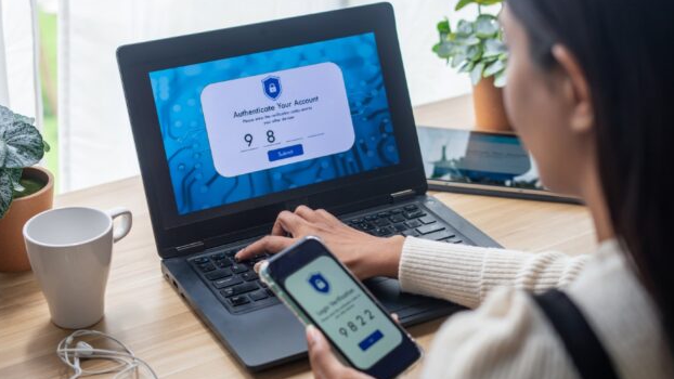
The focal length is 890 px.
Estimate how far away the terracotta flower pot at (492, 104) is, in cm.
147.6
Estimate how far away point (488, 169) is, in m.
1.348
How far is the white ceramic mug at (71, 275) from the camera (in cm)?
97.7
